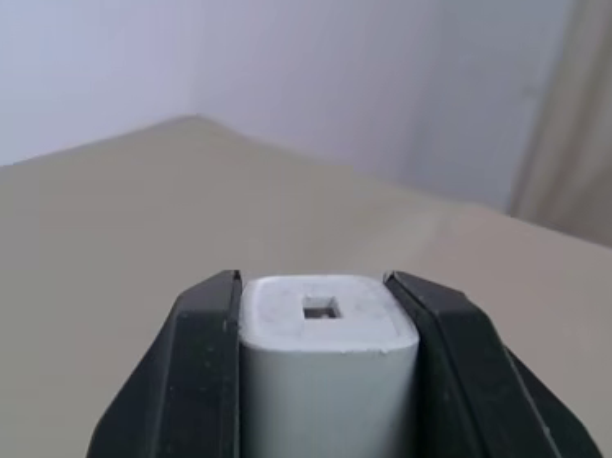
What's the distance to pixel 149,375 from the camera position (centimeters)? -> Roughly 7 centimeters.
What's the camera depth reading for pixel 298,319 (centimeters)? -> 8 centimeters from the camera.
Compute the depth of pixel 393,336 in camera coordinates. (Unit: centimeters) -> Somewhere near 8 centimeters.
